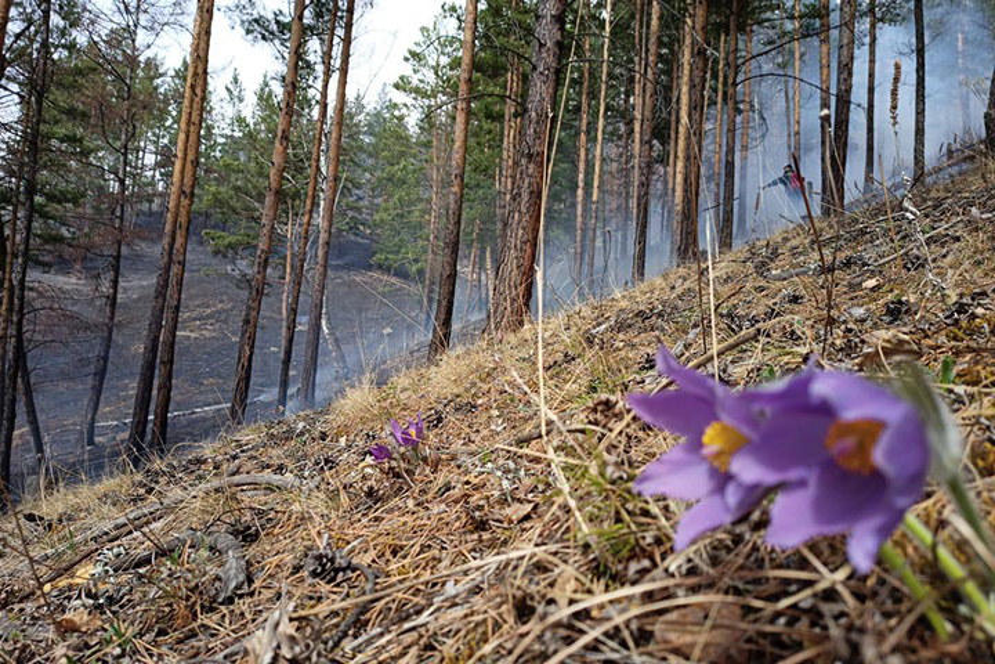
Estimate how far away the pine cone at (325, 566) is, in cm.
121.9
